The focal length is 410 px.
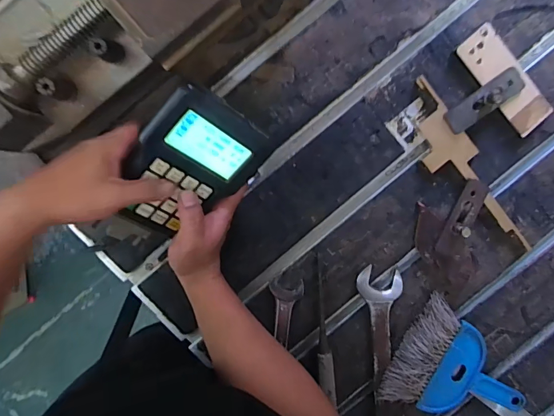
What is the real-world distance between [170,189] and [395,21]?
0.306 m

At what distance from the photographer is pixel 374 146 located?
1.530ft

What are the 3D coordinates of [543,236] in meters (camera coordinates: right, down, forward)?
(0.337, 0.036, 0.472)

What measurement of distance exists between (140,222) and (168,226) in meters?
0.026

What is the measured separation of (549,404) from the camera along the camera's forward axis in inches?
20.19

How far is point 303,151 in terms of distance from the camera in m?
0.470

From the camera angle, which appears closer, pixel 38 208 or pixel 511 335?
pixel 38 208

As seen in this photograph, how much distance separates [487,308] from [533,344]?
83mm

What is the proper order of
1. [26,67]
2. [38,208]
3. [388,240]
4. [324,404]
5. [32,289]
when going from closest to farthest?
[38,208] → [26,67] → [324,404] → [388,240] → [32,289]

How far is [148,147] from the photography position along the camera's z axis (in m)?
0.381

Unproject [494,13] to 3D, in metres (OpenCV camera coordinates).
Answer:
(0.250, -0.224, 0.428)

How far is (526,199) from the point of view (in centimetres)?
46.5

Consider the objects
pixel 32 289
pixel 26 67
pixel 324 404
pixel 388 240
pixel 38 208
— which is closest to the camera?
pixel 38 208

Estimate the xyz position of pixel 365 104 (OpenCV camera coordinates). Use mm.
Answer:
(104, -121, 460)

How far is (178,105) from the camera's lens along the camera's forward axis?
1.198 ft

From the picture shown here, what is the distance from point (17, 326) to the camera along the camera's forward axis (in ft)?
4.339

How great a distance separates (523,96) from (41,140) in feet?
1.664

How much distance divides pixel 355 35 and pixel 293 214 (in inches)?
8.56

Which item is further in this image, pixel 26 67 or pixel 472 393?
pixel 472 393

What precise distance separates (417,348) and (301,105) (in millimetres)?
325

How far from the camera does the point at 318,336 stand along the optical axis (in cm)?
50.2

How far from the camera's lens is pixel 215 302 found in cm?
44.1

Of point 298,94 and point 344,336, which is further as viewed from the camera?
point 344,336
